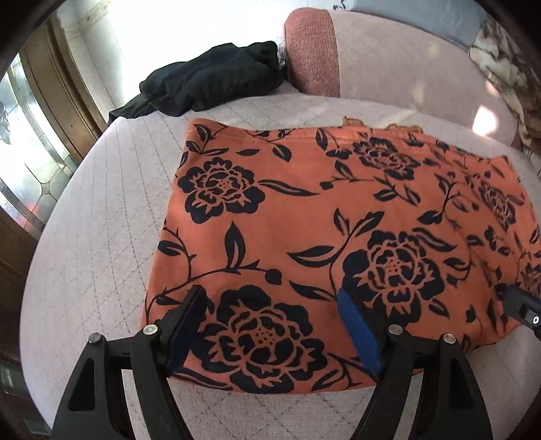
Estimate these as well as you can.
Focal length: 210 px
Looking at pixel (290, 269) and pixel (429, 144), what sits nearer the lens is pixel (290, 269).
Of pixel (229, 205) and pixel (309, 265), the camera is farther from pixel (229, 205).
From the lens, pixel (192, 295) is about 3.9 in away.
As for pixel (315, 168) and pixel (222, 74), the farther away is pixel (222, 74).
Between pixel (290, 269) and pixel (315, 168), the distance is 4.2 in.
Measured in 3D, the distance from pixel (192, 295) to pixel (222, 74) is 14.2 in.
